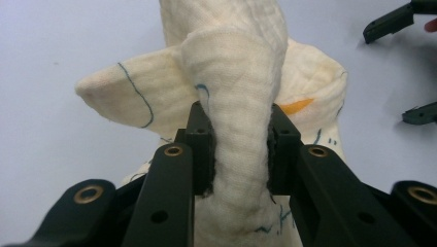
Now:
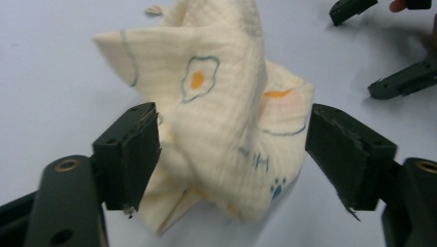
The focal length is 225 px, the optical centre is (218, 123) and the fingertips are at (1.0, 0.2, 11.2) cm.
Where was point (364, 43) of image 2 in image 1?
[396, 62]
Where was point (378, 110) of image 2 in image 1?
[410, 135]
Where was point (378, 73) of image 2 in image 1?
[412, 96]
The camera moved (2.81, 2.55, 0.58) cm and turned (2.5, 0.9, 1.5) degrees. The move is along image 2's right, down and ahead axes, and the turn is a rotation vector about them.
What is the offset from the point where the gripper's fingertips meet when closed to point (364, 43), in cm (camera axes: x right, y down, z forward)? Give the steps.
Match in image 1: (396, 62)
Lens distortion: small
Corrected for the turn = (396, 62) rotated by (-2.5, -0.9, -1.5) degrees = (387, 69)
Disparity in y = 69 - 43 = 26 px
Pixels from centre = 69 - 123 = -54 px
Depth = (focal length * move down - pixels from centre * move ahead) / disparity = (225 * 2.55 - (-54) * 0.58) / 26 = (573.75 - (-31.32)) / 26 = 605.07 / 26 = 23.3 cm
Right of the camera ~ 15.3 cm
Down from the camera ~ -8.4 cm
Offset = (right, down, depth) - fingertips = (15.3, -8.4, 23.3) - (1.0, 0.2, 11.2) = (14.3, -8.6, 12.1) cm
Would closing now pinch that exact spot? no
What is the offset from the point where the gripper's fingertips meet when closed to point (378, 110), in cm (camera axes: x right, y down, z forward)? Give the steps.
Match in image 1: (410, 135)
Lens distortion: small
Corrected for the turn = (410, 135) rotated by (-2.5, -0.9, -1.5) degrees = (405, 140)
Disparity in y = 140 - 110 = 30 px
Pixels from centre = 140 - 123 = 17 px
Depth = (focal length * move down - pixels from centre * move ahead) / disparity = (225 * 2.55 - 17 * 0.58) / 30 = (573.75 - 9.86) / 30 = 563.89 / 30 = 18.8 cm
Right of the camera ~ 13.6 cm
Down from the camera ~ -1.1 cm
Offset = (right, down, depth) - fingertips = (13.6, -1.1, 18.8) - (1.0, 0.2, 11.2) = (12.6, -1.3, 7.6) cm
Would closing now pinch that exact spot? no
